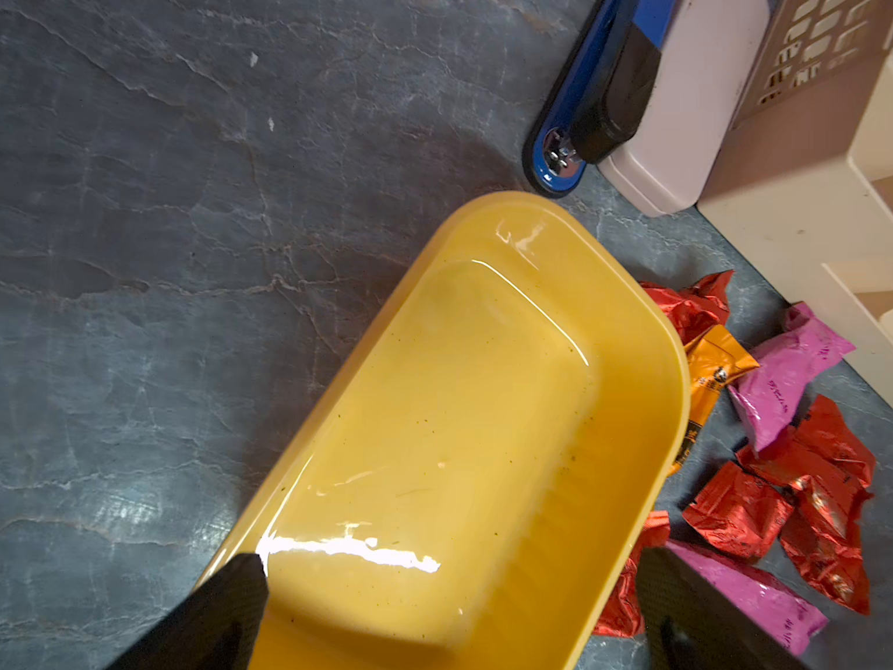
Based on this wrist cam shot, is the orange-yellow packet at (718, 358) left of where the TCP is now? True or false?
false
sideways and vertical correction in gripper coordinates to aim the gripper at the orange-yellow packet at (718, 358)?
The gripper should go 16.8 cm right and 2.9 cm down.
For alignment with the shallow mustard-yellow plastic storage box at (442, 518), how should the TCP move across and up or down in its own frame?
Move 0.6 cm left and 9.8 cm down.
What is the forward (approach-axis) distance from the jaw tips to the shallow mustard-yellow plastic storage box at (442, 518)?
Close to 9.9 cm.
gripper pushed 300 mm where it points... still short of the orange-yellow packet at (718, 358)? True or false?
false
